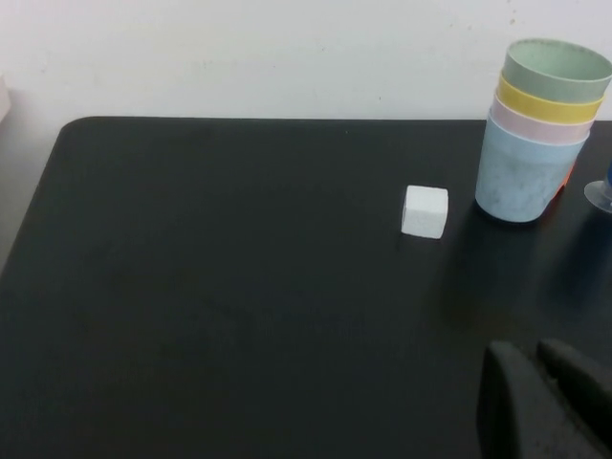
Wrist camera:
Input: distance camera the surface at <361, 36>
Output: 0.600 metres
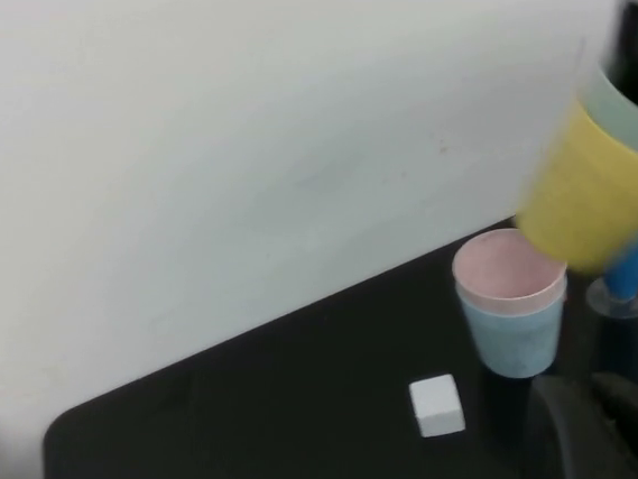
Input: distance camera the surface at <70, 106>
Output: 0.519 metres
